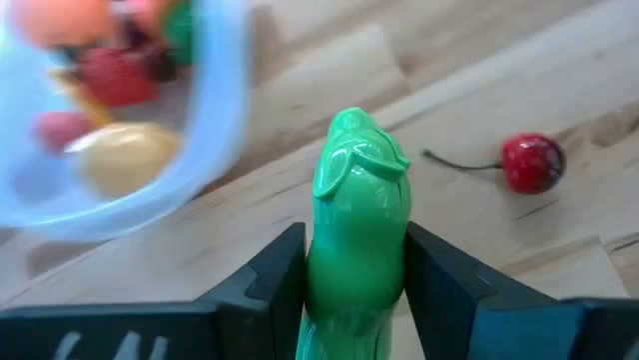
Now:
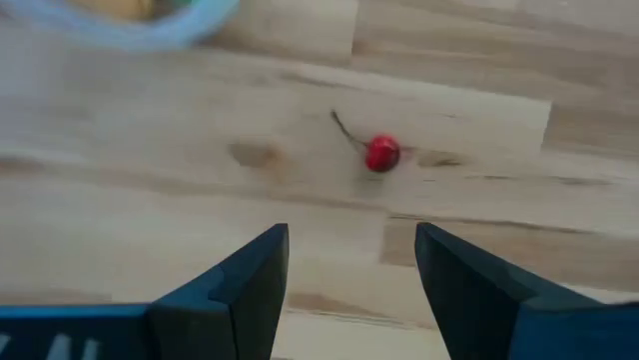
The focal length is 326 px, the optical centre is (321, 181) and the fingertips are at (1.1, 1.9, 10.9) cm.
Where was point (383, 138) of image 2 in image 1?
[517, 140]
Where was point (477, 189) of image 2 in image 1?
out of view
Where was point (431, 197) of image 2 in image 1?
out of view
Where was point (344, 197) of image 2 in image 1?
[513, 256]
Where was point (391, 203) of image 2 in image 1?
[596, 228]
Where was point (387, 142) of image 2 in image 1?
[526, 141]
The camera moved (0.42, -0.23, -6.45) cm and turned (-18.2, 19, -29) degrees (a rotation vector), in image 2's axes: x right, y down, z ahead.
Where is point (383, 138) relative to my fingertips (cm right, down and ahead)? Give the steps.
Match in image 1: (517, 140)
Lens distortion: small
With the camera's turn undone = (517, 140) rotated by (18.2, -19, 29) degrees = (419, 114)
Parallax in x = 419 - 383 = 36 px
Pixels from centre = 419 - 321 = 98 px
Depth = (focal length · move right - pixels from centre · move ahead) / parallax = (326 · 0.42 - 98 · (-6.45)) / 36 = (136.92 - (-632.1)) / 36 = 769.02 / 36 = 21.4 cm
Right of the camera = (x - centre x) · depth / focal length = (383 - 321) · 21.4 / 326 = 4.1 cm
Down from the camera = (y - centre y) · depth / focal length = (138 - 181) · 21.4 / 326 = -2.8 cm
Offset = (right, down, depth) - fingertips = (4.1, -2.8, 21.4) - (1.1, 1.9, 10.9) = (3.0, -4.7, 10.5) cm
Is that point where the fingertips would close? no
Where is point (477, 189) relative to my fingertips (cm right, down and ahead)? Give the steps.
Match in image 1: out of view, so can't triangulate
Estimated depth ≈ 23.1 cm
Right of the camera = (x - centre x) · depth / focal length = (477 - 321) · 23.1 / 326 = 11.1 cm
Down from the camera = (y - centre y) · depth / focal length = (189 - 181) · 23.1 / 326 = 0.6 cm
Offset = (right, down, depth) - fingertips = (11.1, 0.6, 23.1) - (1.1, 1.9, 10.9) = (10.0, -1.3, 12.2) cm
Is that point where the fingertips would close? no
